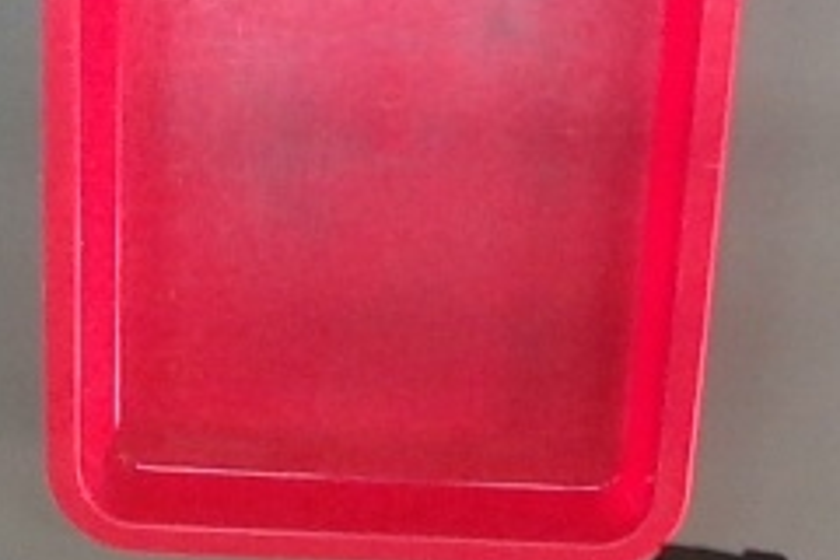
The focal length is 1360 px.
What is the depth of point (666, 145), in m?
0.549
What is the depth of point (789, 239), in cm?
56.8
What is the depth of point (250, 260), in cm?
56.6
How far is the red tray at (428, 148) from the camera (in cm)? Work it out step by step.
Actual size ≈ 26.4 cm
Endpoints: (48, 129), (723, 164)
Size in the image = √((723 − 48)² + (164 − 129)²) = 676 px
Depth = focal length × actual size ÷ size in the image = 1360 × 26.4 ÷ 676 = 53.1 cm
